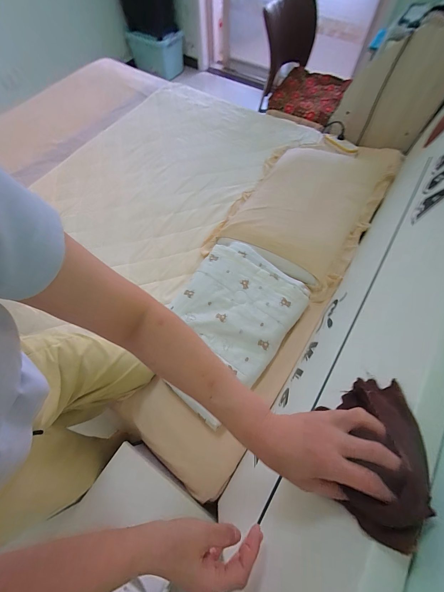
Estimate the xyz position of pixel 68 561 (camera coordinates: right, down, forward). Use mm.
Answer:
(-162, 280, 262)

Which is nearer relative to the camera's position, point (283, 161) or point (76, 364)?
point (76, 364)

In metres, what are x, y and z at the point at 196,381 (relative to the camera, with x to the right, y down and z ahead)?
(-0.032, 0.106, 0.309)

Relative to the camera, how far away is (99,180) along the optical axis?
1.133m

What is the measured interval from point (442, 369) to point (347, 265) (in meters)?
0.387

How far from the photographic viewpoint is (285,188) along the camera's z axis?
99.9 cm

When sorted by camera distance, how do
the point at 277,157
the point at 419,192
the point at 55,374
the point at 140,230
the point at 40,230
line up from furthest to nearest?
the point at 277,157
the point at 140,230
the point at 419,192
the point at 55,374
the point at 40,230

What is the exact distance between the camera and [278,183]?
1.045 meters

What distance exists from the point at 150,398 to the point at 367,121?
4.884 feet

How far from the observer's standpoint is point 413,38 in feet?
3.118

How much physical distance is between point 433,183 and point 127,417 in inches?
39.87

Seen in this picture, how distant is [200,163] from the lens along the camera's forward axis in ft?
4.041

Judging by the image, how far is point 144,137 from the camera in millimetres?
1318

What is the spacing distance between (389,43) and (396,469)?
5.194ft

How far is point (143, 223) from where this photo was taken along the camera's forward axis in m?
1.053

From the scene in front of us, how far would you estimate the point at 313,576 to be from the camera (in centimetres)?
26.6

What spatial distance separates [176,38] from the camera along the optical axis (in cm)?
195.0

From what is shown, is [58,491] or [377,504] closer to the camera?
[377,504]

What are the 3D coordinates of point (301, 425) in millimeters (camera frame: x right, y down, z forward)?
(89, 146, 280)

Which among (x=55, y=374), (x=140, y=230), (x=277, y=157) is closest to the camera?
(x=55, y=374)

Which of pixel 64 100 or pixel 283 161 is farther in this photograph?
pixel 64 100

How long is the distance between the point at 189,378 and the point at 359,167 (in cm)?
116.4

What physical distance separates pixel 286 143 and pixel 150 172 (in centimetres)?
69.9
